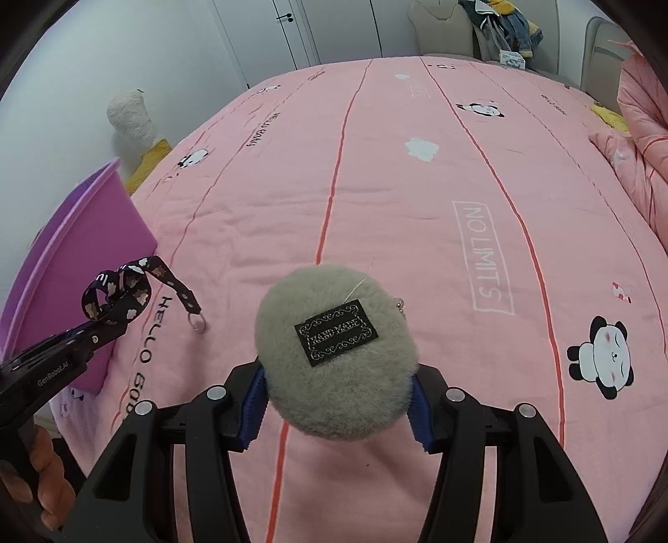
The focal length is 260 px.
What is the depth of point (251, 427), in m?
0.071
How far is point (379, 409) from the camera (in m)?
0.080
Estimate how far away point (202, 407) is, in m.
0.066
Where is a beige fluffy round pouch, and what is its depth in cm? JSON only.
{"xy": [334, 355], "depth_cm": 8.4}
